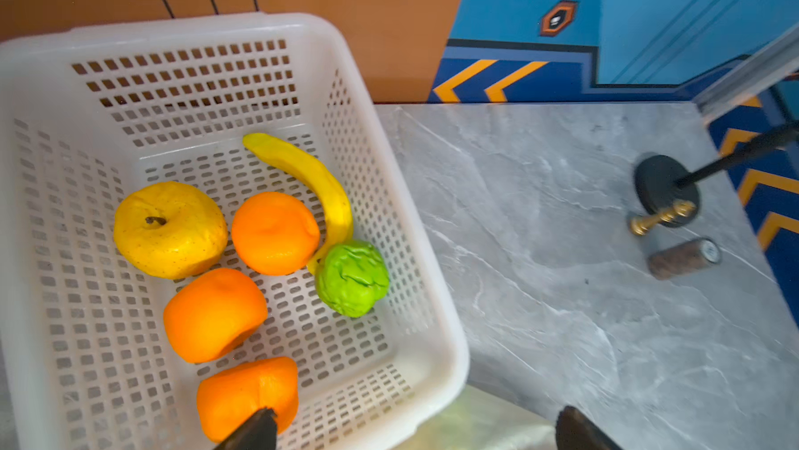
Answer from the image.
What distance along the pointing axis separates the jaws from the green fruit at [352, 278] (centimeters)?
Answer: 16.5 centimeters from the fingertips.
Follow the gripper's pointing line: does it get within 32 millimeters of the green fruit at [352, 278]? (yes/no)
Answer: No.
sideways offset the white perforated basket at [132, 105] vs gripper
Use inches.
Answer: My estimate is 10.3 inches to the left.
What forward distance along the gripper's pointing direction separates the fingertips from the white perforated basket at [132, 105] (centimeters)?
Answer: 23.8 centimeters ahead.
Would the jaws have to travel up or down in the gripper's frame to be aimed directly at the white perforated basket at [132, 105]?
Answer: It's up.
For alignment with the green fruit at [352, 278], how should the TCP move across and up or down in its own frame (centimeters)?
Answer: It's 5.9 centimeters to the left and 4.9 centimeters down in the gripper's frame.
